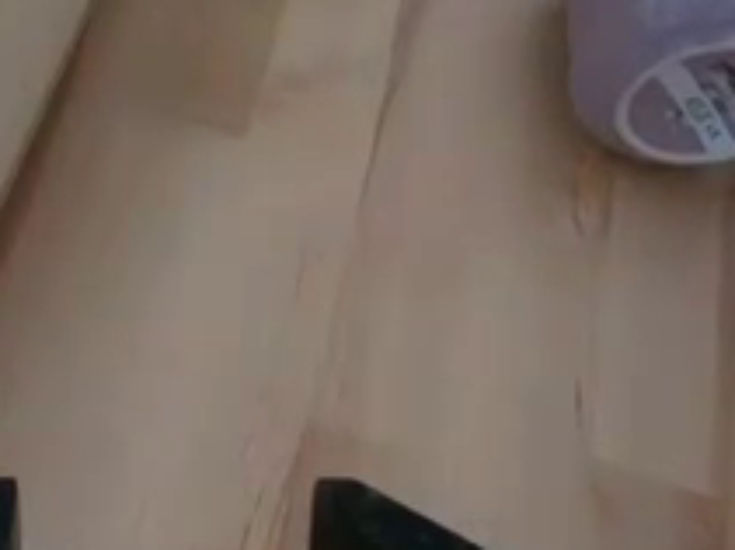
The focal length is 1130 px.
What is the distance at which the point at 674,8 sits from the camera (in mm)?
417

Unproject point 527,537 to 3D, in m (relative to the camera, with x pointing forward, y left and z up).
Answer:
(0.373, -0.048, -0.083)

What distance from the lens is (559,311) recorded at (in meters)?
0.425

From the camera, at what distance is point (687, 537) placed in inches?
15.41

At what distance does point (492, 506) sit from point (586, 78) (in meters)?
0.167

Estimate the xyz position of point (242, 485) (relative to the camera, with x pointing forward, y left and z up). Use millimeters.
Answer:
(351, 39, -66)

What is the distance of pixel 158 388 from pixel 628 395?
16.2 centimetres

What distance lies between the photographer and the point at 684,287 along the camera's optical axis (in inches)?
17.66

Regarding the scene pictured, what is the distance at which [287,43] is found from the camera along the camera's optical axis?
45.8 cm

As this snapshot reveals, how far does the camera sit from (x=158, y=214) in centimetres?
39.6

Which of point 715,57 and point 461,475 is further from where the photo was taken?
point 715,57

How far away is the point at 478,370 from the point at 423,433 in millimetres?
33

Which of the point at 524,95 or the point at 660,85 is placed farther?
the point at 524,95

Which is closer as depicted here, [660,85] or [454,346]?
[454,346]

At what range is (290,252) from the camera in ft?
1.327

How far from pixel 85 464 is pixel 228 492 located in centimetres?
4.5

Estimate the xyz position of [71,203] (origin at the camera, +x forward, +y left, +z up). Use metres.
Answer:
(0.387, 0.103, 0.026)

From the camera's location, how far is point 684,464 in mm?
406

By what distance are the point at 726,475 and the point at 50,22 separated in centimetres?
26.9

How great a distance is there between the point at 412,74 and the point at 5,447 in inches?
8.95

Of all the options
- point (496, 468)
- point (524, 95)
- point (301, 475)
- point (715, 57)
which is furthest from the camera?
point (524, 95)

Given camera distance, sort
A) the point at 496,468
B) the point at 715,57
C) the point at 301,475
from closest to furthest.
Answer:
the point at 301,475, the point at 496,468, the point at 715,57

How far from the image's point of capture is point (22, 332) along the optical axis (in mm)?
354
